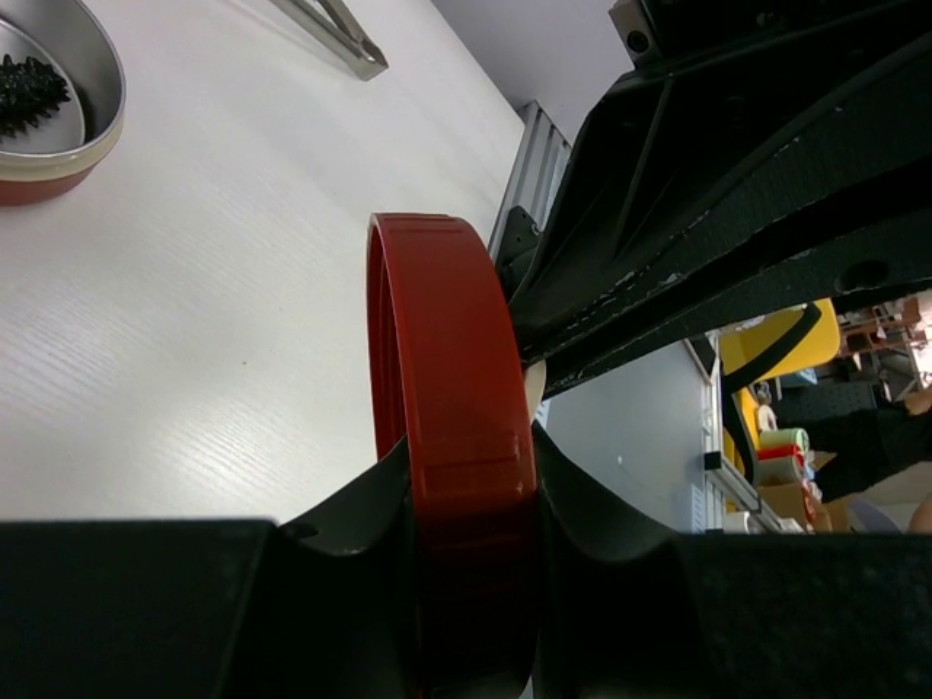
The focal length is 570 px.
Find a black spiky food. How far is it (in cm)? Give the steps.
Location: (34, 88)
Opposite edges: (35, 58), (35, 127)
Span in the image = 127 - 58 = 69 px
Physical span ~ 3.3 cm
Depth = focal length * physical span / span in the image = 570 * 3.3 / 69 = 27.3 cm
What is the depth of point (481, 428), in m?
0.09
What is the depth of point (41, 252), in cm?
28.3
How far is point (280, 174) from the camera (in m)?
0.41
